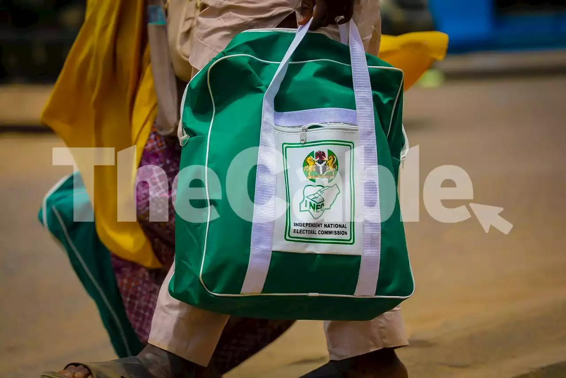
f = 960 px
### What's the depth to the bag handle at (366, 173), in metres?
1.52 metres

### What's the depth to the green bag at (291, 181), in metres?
1.50 metres

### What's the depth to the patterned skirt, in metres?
1.91 metres

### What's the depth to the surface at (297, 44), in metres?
1.54 metres

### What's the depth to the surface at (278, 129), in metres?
1.53 metres

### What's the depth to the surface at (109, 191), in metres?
1.90 metres

